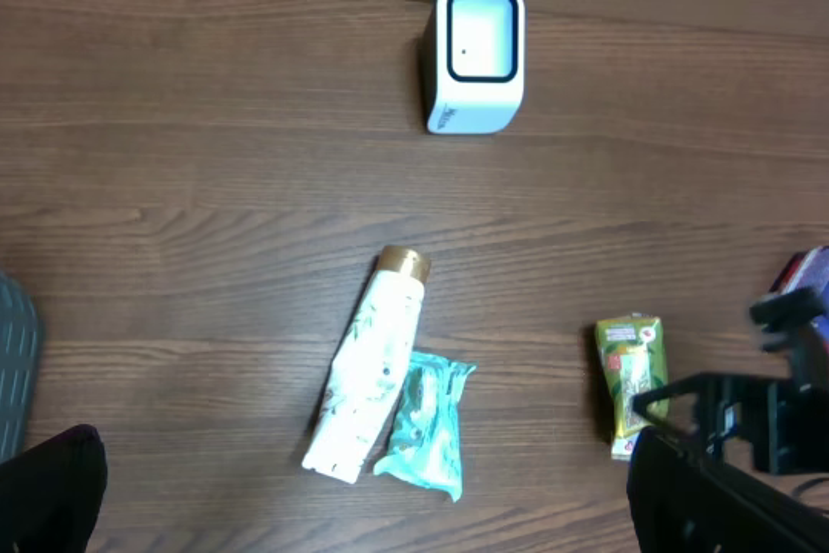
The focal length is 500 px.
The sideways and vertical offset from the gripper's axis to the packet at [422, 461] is 2.1 inches right and 10.1 inches down.
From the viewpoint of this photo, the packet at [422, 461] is 16.7 inches away.
